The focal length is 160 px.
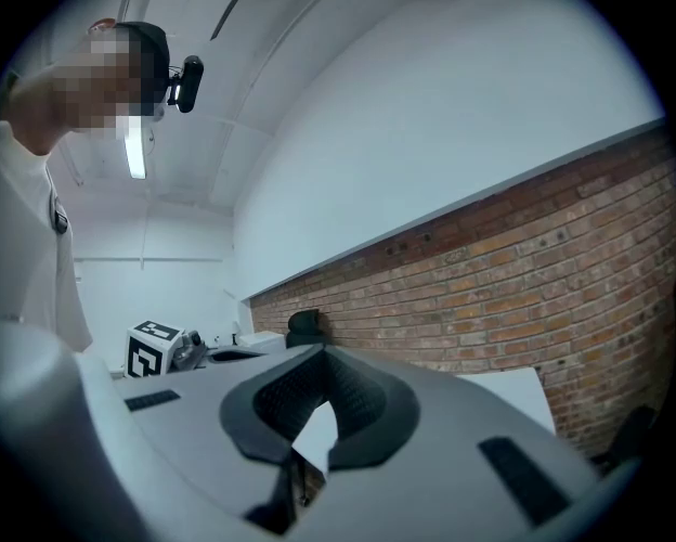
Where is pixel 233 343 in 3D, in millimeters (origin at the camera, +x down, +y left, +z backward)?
(1080, 1543, -2072)

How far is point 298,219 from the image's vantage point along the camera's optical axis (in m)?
1.096

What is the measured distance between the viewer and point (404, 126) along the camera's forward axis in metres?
0.549

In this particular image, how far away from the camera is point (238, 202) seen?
2.305 metres

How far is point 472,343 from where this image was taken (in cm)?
53.2

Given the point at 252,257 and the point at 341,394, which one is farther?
the point at 252,257

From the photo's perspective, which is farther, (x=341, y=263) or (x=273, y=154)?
(x=273, y=154)

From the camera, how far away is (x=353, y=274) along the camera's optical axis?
0.962 metres

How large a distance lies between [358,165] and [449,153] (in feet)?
1.399

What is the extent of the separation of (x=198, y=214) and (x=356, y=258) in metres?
2.842

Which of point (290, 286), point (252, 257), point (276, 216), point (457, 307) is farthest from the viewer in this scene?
point (252, 257)

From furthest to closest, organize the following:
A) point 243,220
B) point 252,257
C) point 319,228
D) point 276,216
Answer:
point 243,220 → point 252,257 → point 276,216 → point 319,228

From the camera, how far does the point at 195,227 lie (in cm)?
207.0

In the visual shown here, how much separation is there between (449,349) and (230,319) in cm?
267.8

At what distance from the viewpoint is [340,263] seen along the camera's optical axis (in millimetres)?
1028

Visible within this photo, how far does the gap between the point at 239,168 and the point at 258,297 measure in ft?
5.857

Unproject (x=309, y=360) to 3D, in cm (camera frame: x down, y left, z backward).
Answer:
(5.6, 1.8, -9.4)

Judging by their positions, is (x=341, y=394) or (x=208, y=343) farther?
(x=208, y=343)

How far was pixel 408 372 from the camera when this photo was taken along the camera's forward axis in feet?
0.234

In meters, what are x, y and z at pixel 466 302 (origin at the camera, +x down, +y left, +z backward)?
(0.130, -0.516, -0.561)

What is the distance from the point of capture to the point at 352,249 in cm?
82.8

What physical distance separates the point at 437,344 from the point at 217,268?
2.854 metres

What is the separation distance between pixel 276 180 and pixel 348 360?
1.636m
